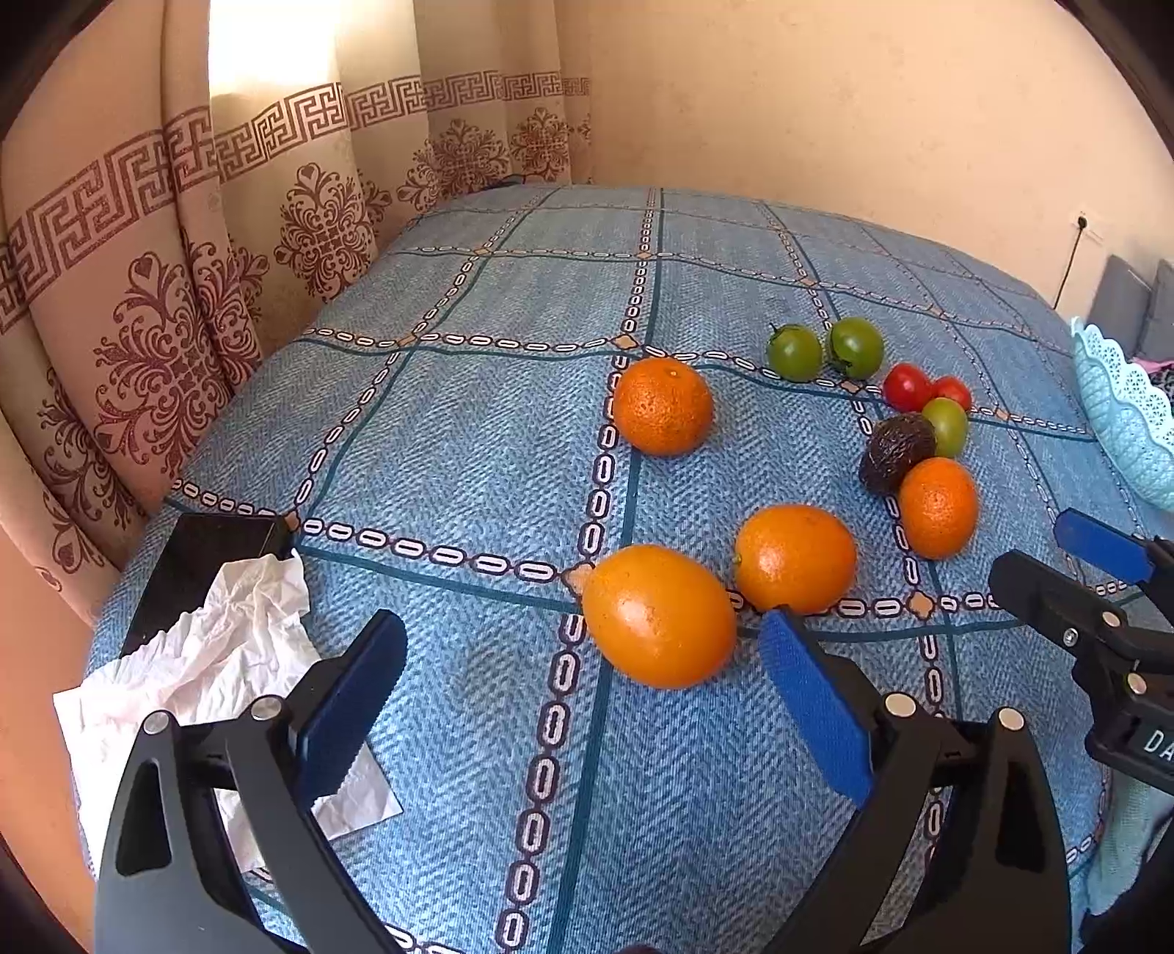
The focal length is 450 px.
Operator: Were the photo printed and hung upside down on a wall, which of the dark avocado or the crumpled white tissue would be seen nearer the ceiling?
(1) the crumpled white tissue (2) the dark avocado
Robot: 1
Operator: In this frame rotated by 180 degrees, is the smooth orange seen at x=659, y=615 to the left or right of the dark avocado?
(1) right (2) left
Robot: 1
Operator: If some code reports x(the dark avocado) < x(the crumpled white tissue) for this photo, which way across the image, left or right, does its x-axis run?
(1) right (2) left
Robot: 2
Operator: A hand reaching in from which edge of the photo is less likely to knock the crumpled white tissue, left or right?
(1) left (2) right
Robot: 2
